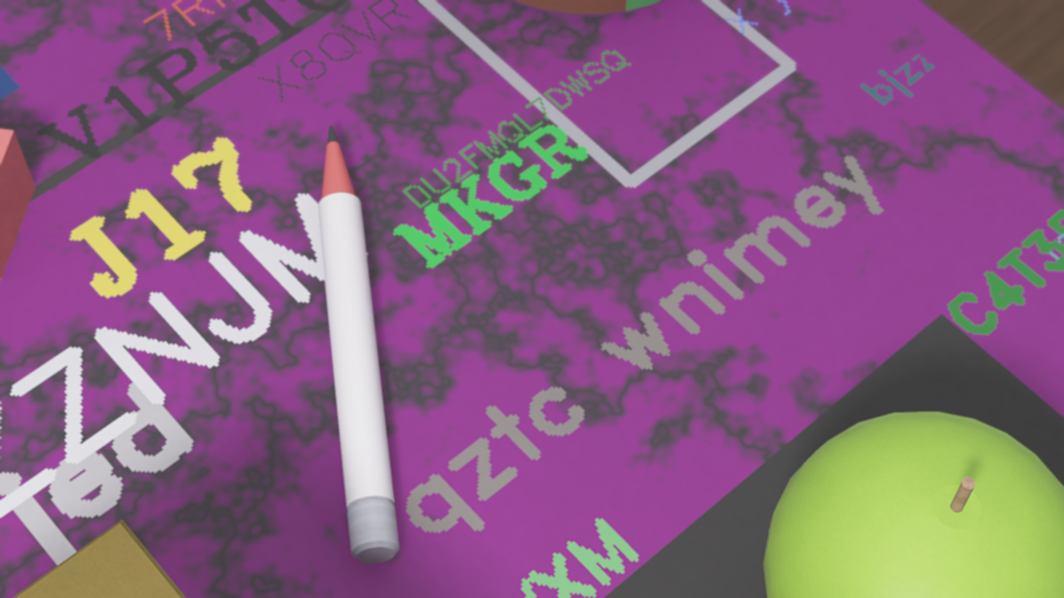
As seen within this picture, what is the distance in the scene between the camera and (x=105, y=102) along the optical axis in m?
0.456

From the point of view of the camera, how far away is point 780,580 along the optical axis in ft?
1.138

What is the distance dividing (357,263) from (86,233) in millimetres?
71

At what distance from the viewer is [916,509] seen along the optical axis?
33.2cm

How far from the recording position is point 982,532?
1.080 ft

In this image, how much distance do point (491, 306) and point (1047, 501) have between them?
14.4 centimetres

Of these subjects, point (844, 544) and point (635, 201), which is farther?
point (635, 201)

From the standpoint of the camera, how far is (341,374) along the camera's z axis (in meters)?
0.403

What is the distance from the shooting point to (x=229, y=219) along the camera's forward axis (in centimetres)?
43.7

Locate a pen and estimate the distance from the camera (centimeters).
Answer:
(356, 366), 40.3 centimeters

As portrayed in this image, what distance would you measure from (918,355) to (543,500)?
98 millimetres

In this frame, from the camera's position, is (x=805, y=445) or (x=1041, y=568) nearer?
(x=1041, y=568)

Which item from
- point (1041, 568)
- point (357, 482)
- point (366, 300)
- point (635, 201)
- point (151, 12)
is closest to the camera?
point (1041, 568)

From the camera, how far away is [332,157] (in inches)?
17.25

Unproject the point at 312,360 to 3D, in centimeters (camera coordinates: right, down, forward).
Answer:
(-5.2, 1.4, 41.6)

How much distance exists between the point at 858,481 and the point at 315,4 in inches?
8.50

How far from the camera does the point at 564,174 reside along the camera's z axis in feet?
1.462

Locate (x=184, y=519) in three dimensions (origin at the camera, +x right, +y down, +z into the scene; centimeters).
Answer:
(-7.8, 5.0, 39.3)
